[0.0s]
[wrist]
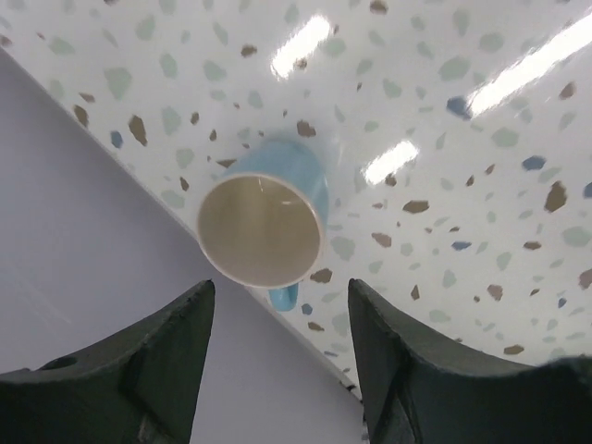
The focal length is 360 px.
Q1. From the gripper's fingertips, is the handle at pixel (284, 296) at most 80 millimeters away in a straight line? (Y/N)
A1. N.

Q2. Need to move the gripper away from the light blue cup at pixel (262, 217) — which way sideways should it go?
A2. Right.

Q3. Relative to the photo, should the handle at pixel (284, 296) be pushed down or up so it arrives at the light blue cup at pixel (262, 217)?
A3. Up.

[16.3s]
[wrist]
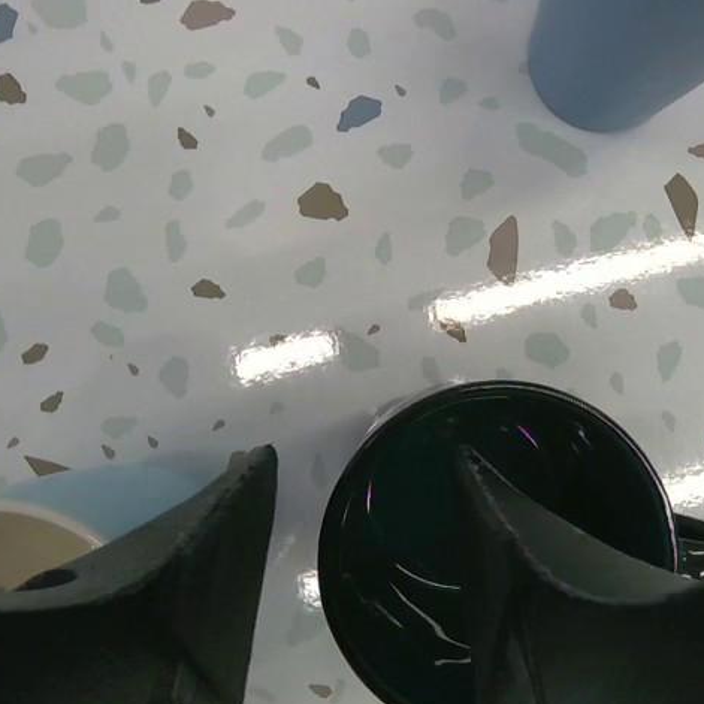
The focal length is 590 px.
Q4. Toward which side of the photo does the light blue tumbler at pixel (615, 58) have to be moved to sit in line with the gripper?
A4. Left.

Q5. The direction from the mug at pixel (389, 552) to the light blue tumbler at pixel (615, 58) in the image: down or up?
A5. Up.

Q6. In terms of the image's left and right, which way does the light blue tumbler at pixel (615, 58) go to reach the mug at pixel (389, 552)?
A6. Left.

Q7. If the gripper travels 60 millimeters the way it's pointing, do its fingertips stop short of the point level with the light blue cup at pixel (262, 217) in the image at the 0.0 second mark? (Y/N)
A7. Y.

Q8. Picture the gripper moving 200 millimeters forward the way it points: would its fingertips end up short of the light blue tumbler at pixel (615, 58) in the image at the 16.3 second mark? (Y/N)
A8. N.

